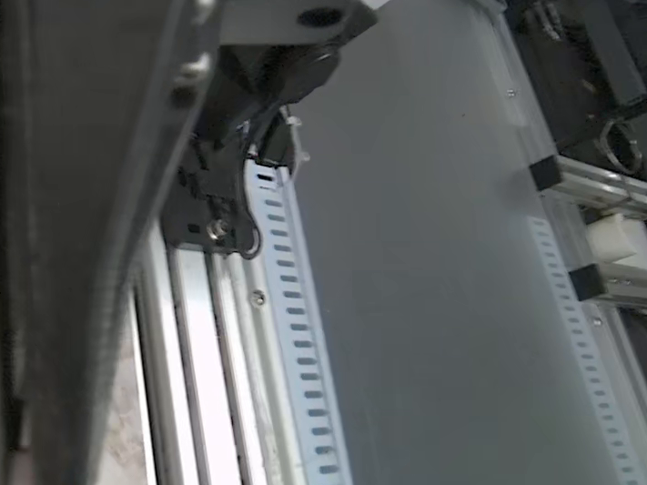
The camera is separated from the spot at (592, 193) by 32.6 in.
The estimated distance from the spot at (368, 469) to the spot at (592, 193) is 19.8 in.
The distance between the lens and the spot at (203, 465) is 13.5 in.
